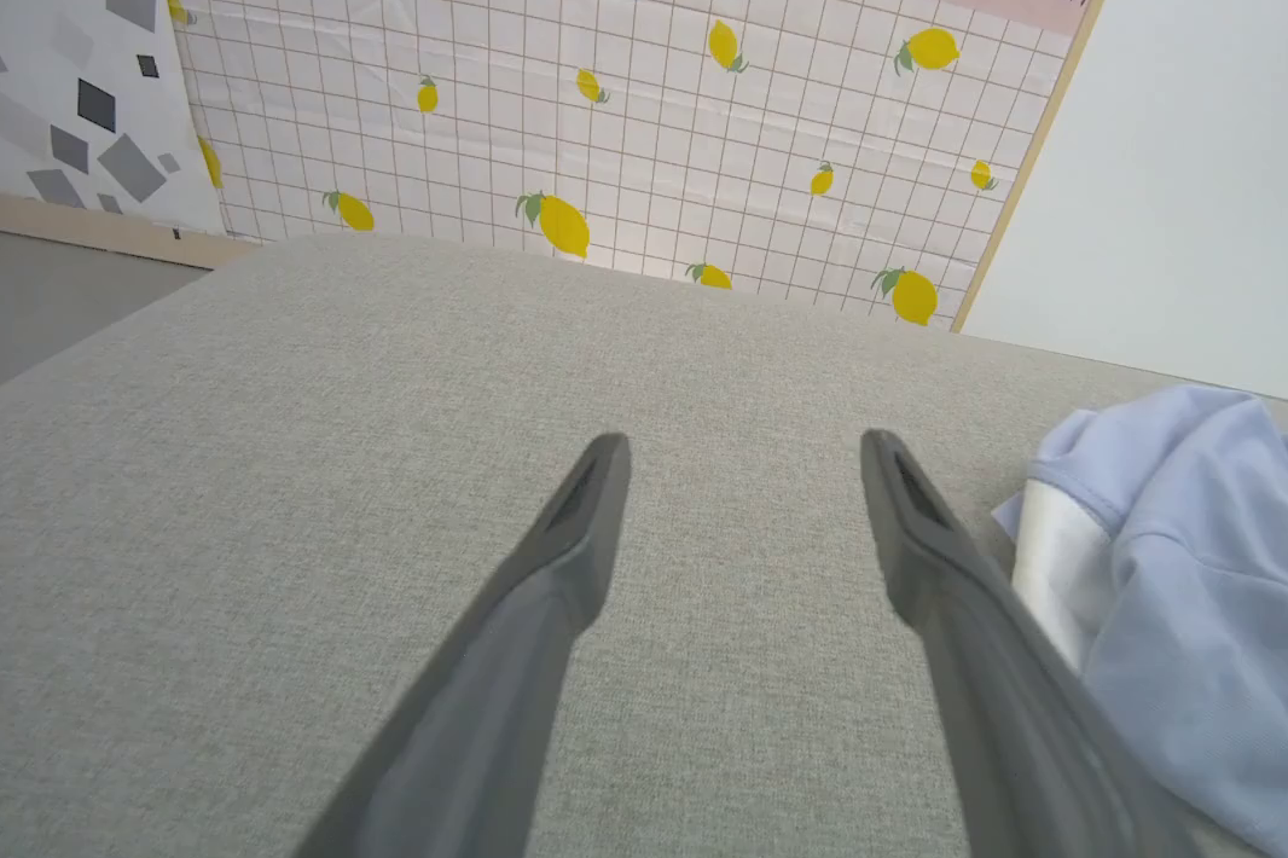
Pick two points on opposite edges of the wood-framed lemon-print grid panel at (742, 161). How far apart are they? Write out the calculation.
Actual size ~ 124.3 cm
Edge pixels: (221, 161), (1030, 161)
Size in pixels = 1030 - 221 = 809 px
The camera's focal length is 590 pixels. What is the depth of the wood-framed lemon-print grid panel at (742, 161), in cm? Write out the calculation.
Depth = focal length * actual size / size in pixels = 590 * 124.3 / 809 = 90.7 cm
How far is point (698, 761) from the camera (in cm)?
17.6
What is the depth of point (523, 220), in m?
0.938
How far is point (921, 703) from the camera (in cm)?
20.1
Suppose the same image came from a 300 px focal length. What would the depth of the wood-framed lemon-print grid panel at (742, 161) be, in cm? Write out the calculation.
Depth = focal length * actual size / size in pixels = 300 * 124.3 / 809 = 46.1 cm
